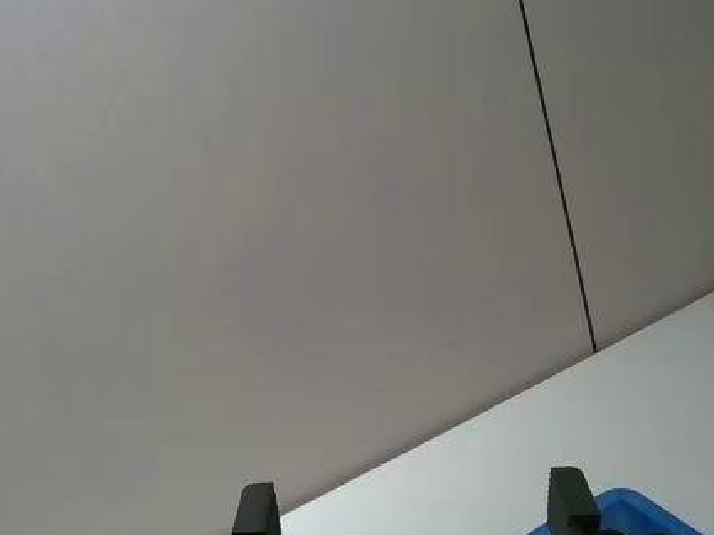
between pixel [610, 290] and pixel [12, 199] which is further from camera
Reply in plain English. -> Seen from the camera, of pixel [610, 290] and pixel [12, 199] the further one is pixel [610, 290].
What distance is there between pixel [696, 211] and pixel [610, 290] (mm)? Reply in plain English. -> A straight line from pixel [696, 211] to pixel [610, 290] would be 132 millimeters long.
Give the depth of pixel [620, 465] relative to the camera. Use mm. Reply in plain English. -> Along the camera's viewing axis, pixel [620, 465] is 499 millimeters out.
